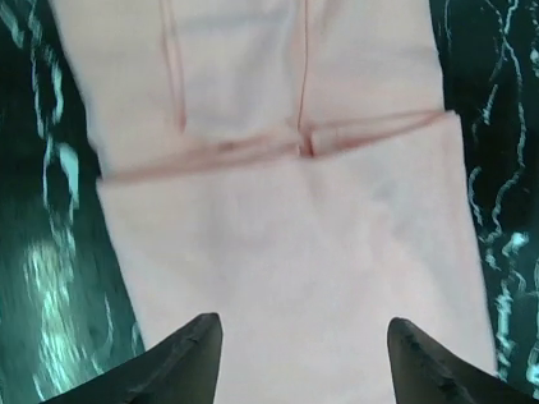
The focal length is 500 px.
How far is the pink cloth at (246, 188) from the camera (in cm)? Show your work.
Actual size: about 22.2 cm
Endpoints: (107, 225), (461, 133)
Size in the image = sqrt((461 - 107)^2 + (225 - 133)^2) = 366 px
Distance from the camera = focal length * actual size / size in the image = 500 * 22.2 / 366 = 30.3 cm
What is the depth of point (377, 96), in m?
0.31
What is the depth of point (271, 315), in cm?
30.9
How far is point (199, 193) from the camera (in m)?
0.28
